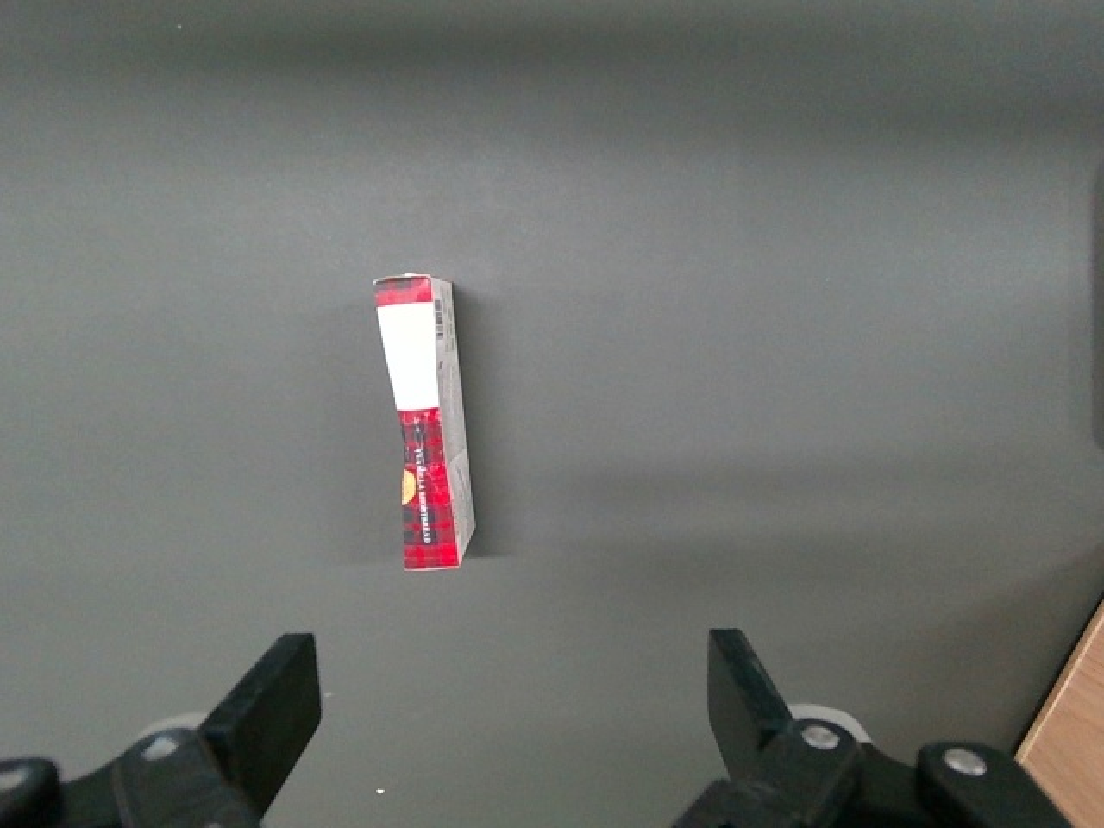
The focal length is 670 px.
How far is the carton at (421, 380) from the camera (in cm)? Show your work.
Physical span ≈ 21.3 cm
Endpoints: (411, 273), (441, 568)
Span in pixels = √((441 - 411)² + (568 - 273)²) = 297 px
Distance = focal length × physical span / span in pixels = 670 × 21.3 / 297 = 48.1 cm
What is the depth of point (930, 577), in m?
0.561
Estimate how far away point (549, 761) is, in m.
0.597
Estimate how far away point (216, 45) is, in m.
0.487
